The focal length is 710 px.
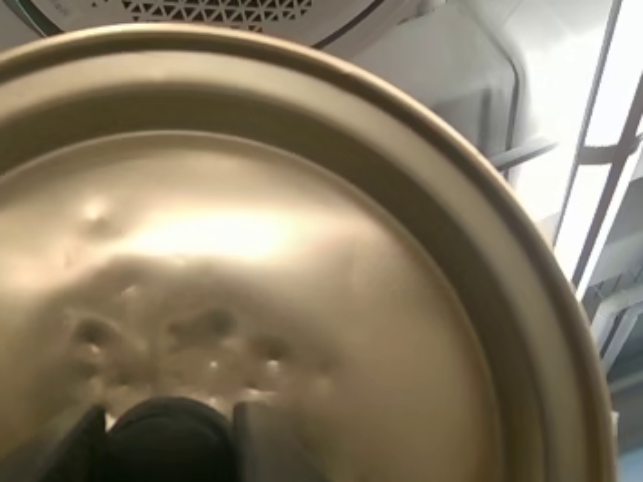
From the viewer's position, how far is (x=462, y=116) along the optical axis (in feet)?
6.008

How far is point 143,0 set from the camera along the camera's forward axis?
3.332ft

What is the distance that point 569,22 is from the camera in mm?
1845

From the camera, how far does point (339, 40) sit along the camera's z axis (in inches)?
49.65

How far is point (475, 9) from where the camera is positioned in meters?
1.906

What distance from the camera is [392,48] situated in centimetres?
186.6

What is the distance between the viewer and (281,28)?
1169mm

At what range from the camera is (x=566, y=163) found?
6.994 feet
